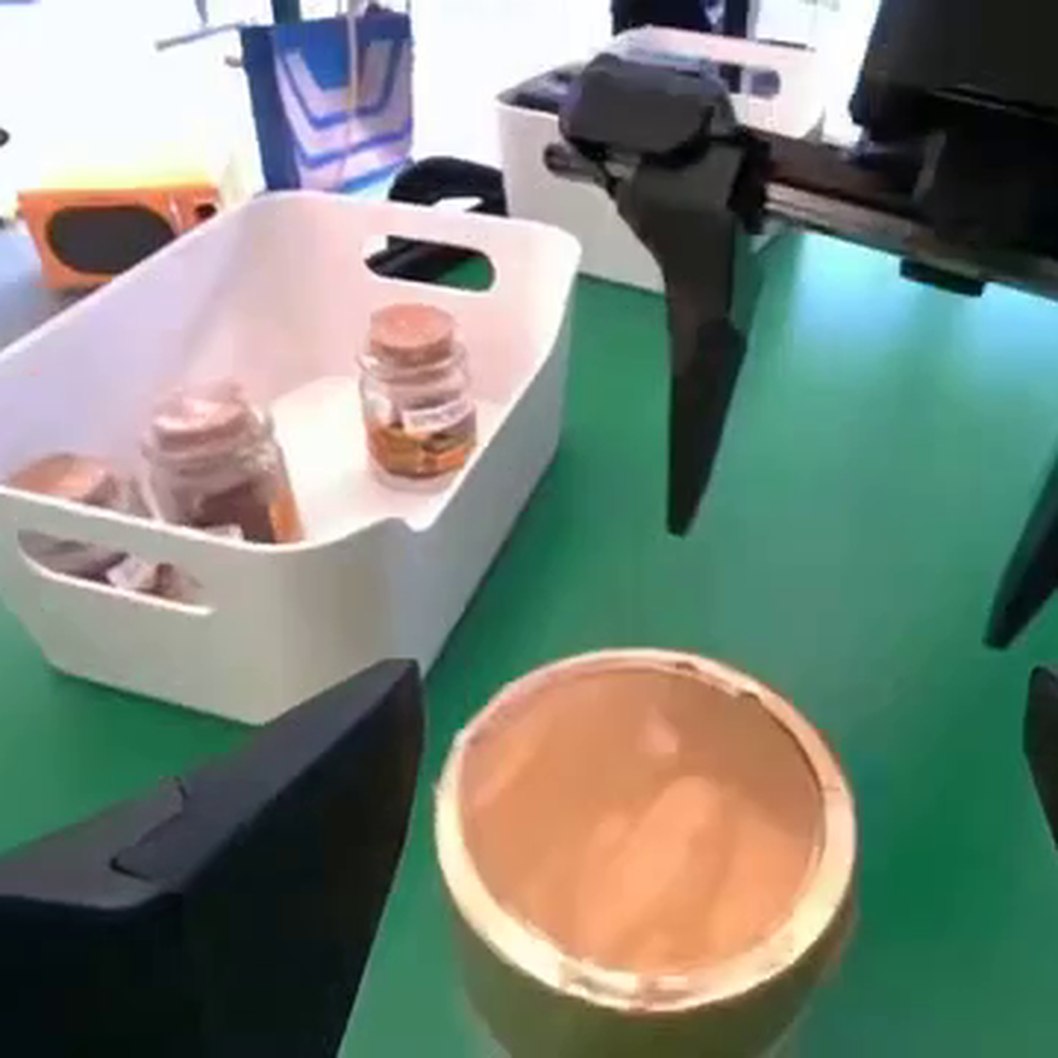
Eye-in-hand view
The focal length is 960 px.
Tell me if the tan-lidded round spice jar at pixel <412, 365> would slide into a 0.017 metres opening without touching the sides.
Answer:
No.
Can the hand, opened 0.3 metres, get around the white tray at pixel <242, 307>?
Answer:
Yes.
Looking at this picture, how long is the tan-lidded round spice jar at pixel <412, 365>?
Answer:
0.065 metres.
How far does the white tray at pixel <242, 307> lie from the point of view of this shot?
Answer:
0.377 metres.
